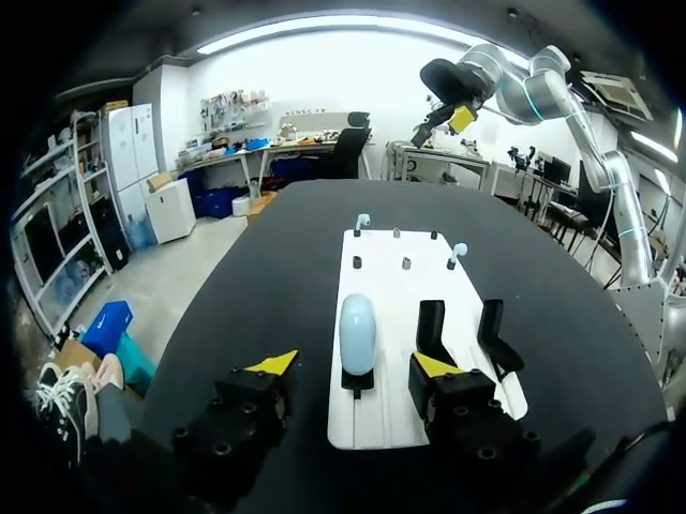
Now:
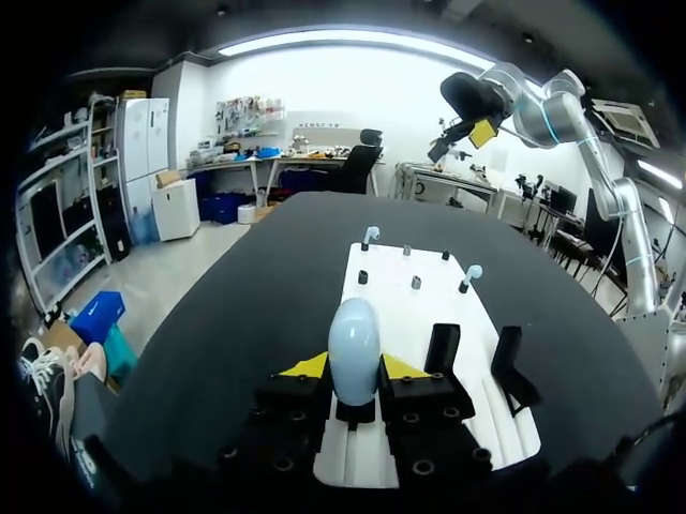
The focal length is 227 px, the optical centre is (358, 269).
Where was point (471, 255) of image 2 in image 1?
[459, 233]
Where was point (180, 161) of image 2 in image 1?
[169, 162]
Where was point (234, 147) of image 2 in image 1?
[222, 142]
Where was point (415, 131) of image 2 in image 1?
[402, 109]
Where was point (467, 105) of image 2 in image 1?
[447, 89]
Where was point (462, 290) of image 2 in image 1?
[450, 267]
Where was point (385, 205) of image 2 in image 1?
[375, 189]
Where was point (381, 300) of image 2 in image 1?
[374, 282]
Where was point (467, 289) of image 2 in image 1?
[455, 266]
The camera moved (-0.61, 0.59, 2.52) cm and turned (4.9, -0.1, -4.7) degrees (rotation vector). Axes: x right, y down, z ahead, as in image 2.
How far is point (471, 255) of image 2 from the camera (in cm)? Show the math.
Same point in image 1: (459, 233)
Lens distortion: too large to triangulate
Depth ≈ 36.4 cm
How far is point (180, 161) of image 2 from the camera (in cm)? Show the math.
Same point in image 1: (169, 162)
Lens distortion: too large to triangulate
Depth ≈ 218.9 cm
